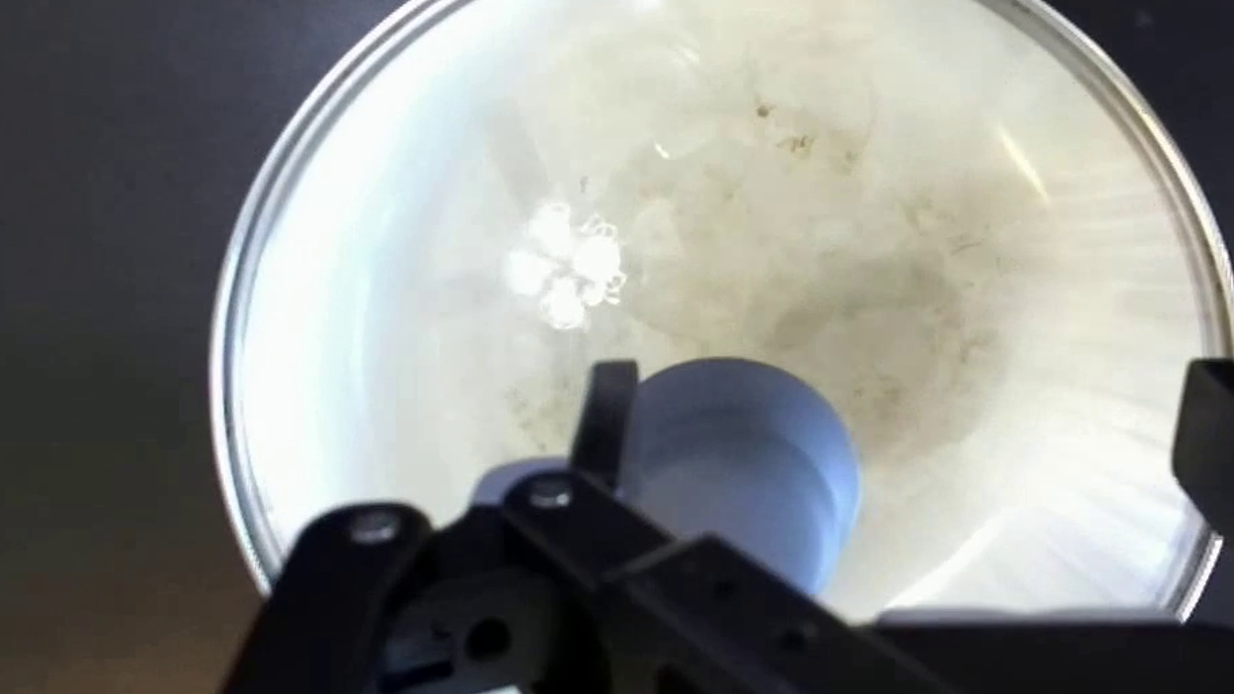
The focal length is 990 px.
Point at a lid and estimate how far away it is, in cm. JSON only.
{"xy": [724, 133], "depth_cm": 31.3}
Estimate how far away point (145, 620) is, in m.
0.37
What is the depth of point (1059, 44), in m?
0.23
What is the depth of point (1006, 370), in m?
0.33
